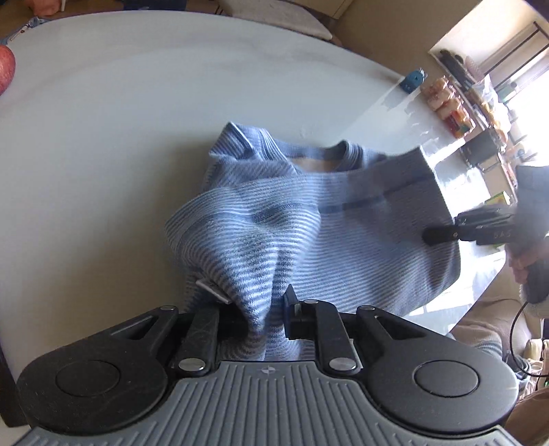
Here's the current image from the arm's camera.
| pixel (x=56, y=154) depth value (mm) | 182 |
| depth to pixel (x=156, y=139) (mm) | 229 |
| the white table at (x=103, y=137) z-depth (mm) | 208 |
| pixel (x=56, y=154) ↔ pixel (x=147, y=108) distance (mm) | 112 |
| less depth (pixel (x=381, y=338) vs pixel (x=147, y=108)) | pixel (x=381, y=338) |
